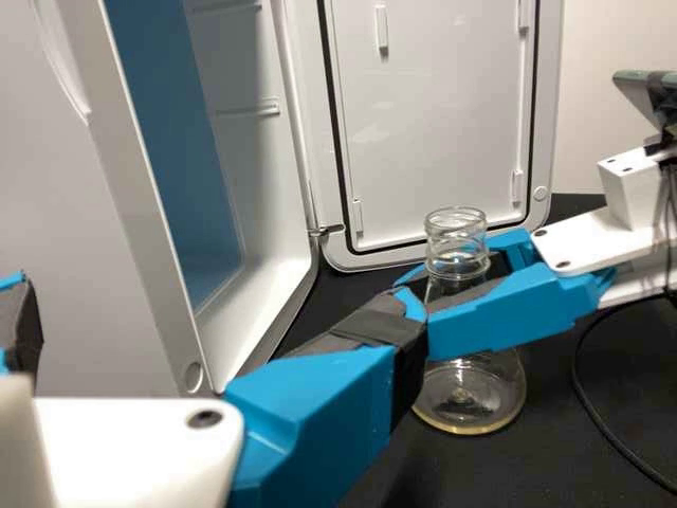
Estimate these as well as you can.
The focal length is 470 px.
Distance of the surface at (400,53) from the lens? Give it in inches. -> Depth: 17.3 in.
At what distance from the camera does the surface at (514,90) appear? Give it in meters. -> About 0.475 m.
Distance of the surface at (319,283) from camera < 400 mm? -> No.
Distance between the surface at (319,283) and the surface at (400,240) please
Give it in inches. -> I'd say 3.8 in.
